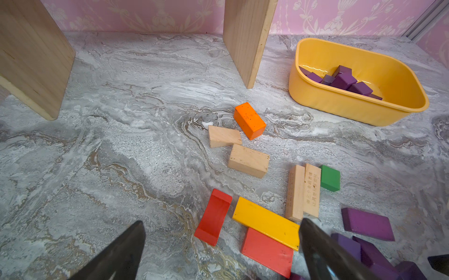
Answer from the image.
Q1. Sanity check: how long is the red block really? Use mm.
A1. 62 millimetres

